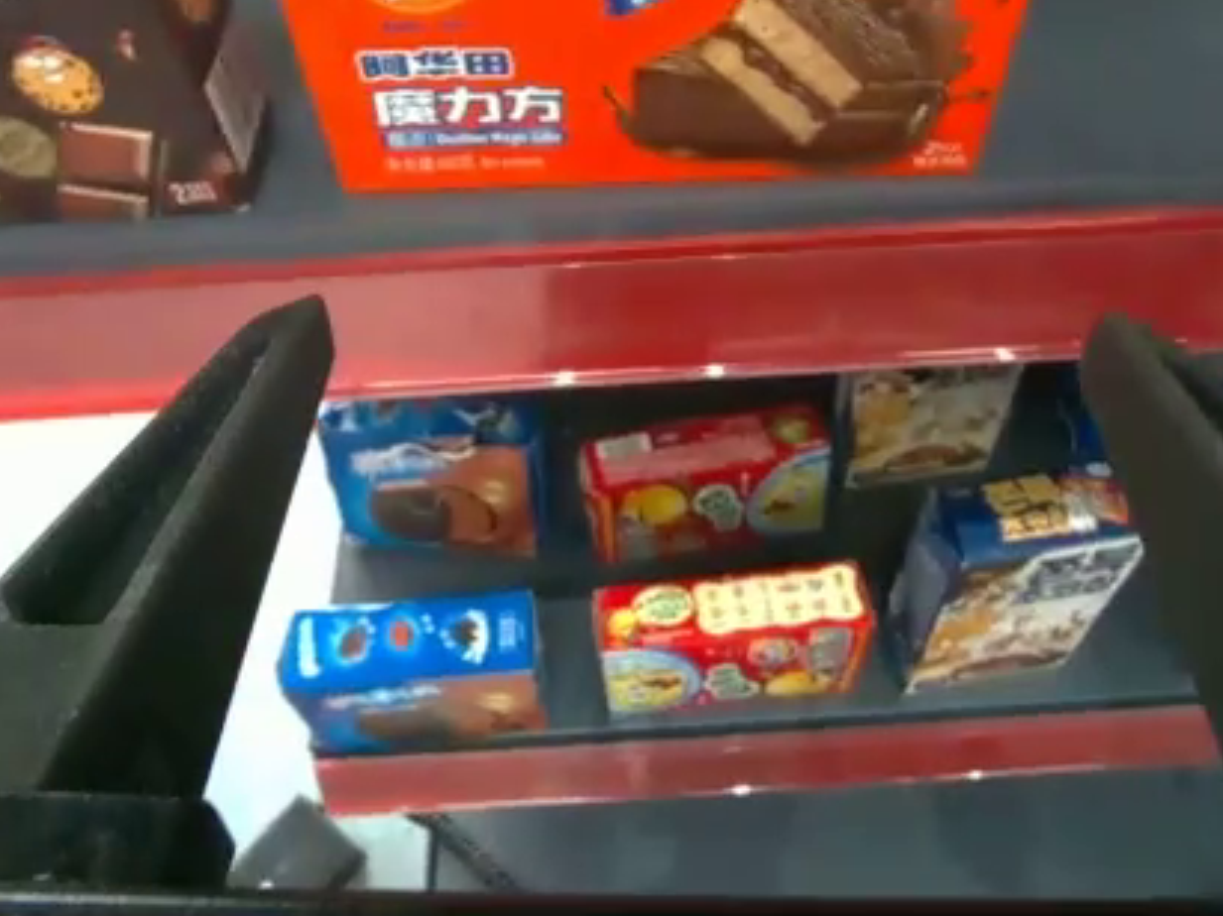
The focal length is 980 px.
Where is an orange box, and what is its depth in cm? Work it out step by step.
Location: (659, 13)
Endpoints: (290, 20), (1019, 20)
Span in pixels = 1019 - 290 = 729 px
Physical span: about 15.6 cm
Depth = focal length * physical span / span in pixels = 980 * 15.6 / 729 = 21.0 cm
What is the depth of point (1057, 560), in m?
0.462
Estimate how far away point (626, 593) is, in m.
0.510
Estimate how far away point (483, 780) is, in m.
0.524
